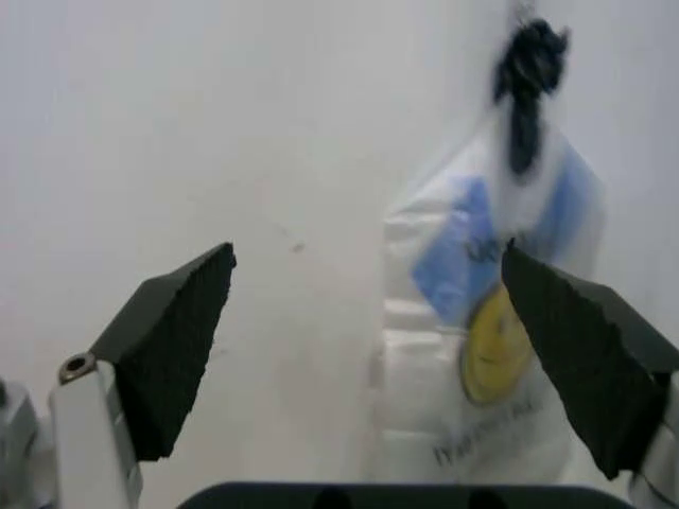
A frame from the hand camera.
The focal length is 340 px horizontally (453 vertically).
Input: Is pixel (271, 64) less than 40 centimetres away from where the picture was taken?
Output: Yes.
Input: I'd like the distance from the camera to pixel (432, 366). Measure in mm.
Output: Roughly 351 millimetres.
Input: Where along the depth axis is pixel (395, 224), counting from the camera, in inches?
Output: Roughly 13.9 inches.
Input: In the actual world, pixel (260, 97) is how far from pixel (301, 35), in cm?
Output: Roughly 5.4 centimetres.
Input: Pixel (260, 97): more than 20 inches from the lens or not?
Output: No.
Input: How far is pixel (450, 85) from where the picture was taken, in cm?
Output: Roughly 35.1 centimetres.
